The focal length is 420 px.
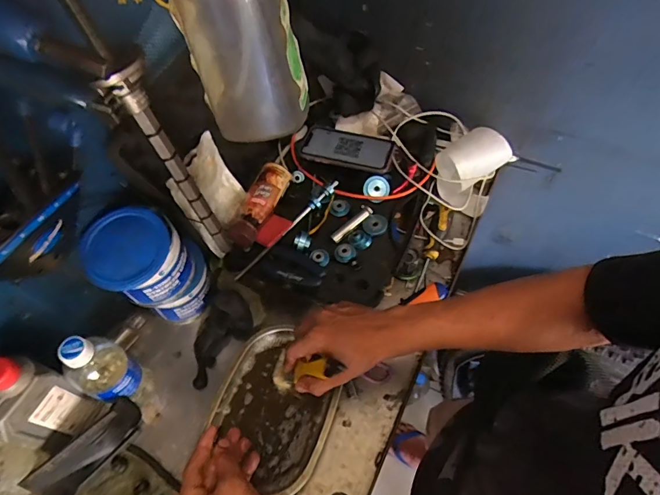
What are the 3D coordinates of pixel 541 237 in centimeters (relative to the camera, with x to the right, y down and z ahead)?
(45.6, -2.1, 91.0)

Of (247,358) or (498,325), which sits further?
(247,358)

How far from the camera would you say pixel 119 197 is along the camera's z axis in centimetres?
51.8

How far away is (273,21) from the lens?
209 millimetres

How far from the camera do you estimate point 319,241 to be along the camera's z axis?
2.169ft

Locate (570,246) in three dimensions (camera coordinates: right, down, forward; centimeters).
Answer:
(50.8, -0.2, 89.1)

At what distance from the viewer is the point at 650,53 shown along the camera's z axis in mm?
544

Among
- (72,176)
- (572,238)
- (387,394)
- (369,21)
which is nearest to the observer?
(72,176)

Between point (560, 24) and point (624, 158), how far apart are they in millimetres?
268

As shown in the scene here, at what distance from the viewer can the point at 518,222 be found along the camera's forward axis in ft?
2.95

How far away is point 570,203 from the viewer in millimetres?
809

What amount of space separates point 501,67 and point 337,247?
37.9 centimetres

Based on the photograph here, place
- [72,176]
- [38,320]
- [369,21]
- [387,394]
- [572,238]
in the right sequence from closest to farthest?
[72,176], [38,320], [387,394], [369,21], [572,238]

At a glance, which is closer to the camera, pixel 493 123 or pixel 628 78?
pixel 628 78

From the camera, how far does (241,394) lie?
0.58 meters

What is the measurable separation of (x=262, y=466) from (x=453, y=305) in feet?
1.04

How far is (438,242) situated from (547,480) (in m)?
0.43

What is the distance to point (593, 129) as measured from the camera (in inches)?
26.38

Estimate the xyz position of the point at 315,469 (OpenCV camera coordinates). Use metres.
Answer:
(-0.019, 0.281, 0.533)

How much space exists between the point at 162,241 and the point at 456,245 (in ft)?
1.49

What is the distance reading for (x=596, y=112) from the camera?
0.65 metres

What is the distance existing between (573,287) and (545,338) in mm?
62

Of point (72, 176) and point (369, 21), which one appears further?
point (369, 21)
